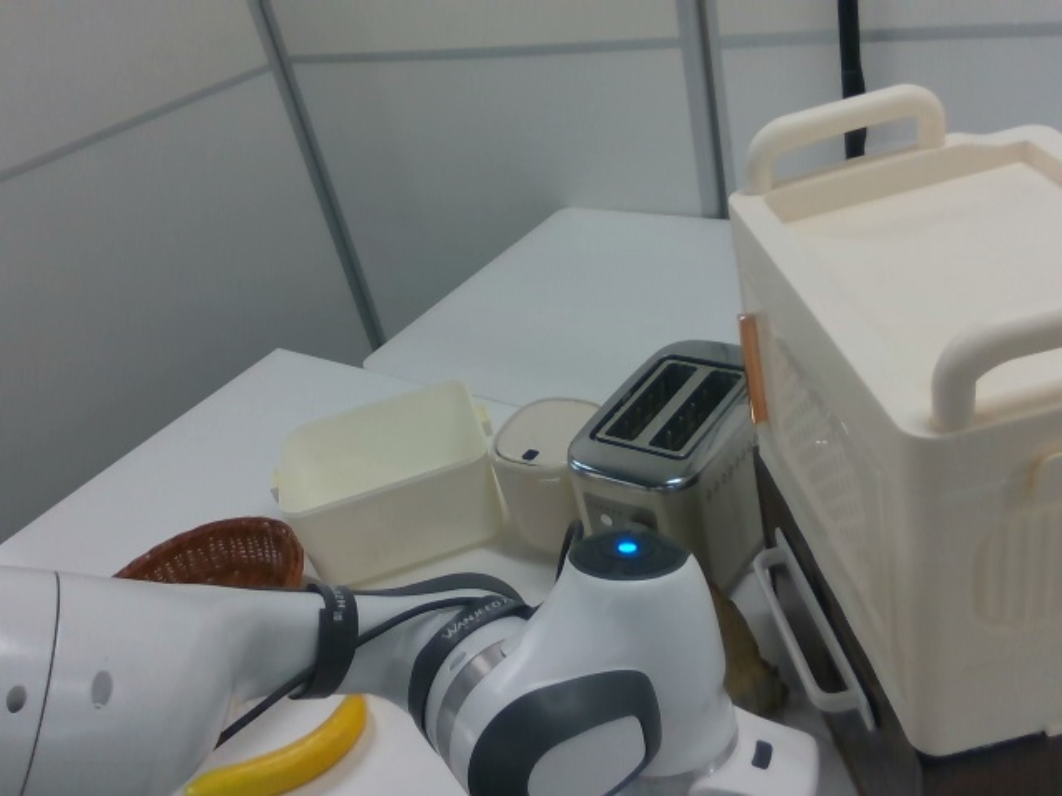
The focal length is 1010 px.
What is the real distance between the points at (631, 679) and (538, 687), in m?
0.053
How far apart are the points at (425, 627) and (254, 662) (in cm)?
11.0
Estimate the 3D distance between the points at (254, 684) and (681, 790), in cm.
25.4
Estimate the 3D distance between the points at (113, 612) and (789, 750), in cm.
40.0
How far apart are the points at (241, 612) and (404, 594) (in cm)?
13.4
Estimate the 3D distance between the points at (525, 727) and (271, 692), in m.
0.154
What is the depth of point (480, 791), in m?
0.533
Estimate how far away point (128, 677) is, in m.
0.421
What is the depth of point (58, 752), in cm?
40.3
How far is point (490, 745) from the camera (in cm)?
52.6
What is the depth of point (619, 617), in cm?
54.8
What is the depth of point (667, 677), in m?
0.562
